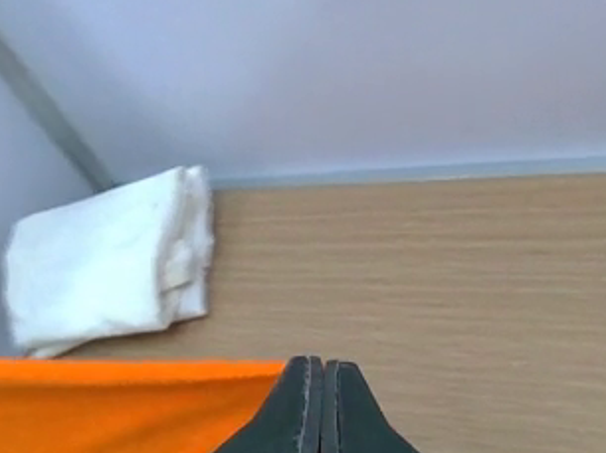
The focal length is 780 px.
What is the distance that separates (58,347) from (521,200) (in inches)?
23.59

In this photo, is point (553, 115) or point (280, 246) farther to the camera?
point (280, 246)

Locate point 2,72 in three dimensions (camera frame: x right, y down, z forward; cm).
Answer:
(-42.0, -21.5, 112.2)

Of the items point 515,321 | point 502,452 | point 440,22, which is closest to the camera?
point 502,452

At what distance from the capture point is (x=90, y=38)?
3.429 feet

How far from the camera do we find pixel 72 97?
1.156 m

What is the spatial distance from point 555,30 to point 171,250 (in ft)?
1.665

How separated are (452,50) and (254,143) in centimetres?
33.4

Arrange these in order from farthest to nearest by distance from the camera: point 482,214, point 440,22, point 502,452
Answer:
point 482,214 → point 440,22 → point 502,452

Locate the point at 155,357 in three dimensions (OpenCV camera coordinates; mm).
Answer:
(-180, 161, 951)

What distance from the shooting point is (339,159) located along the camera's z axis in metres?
1.046

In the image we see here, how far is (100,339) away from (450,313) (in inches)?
18.39

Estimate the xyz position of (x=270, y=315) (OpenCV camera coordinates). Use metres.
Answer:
(-0.038, 0.107, 0.919)

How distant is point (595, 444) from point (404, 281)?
287 millimetres

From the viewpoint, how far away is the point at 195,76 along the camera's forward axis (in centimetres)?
102.8

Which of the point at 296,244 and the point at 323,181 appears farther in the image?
the point at 323,181

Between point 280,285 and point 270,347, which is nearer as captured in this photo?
point 270,347

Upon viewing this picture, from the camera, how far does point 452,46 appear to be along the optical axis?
85.1cm

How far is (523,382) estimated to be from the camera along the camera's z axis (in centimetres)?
71.9

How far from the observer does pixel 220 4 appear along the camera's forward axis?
0.924m

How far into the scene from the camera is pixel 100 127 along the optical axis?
1.186 meters

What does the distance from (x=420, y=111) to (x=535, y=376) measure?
0.360 m

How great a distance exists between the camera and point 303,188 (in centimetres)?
105.6
